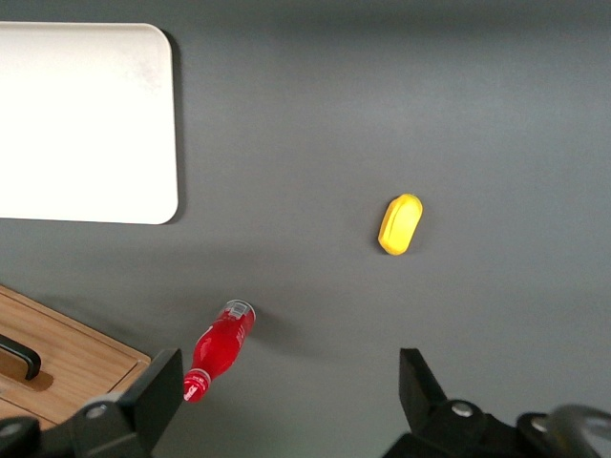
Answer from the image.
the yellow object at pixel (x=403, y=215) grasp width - 4 cm
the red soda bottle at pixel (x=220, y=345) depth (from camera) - 45 cm
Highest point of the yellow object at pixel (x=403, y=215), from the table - 5 cm
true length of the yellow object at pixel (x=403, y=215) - 8 cm
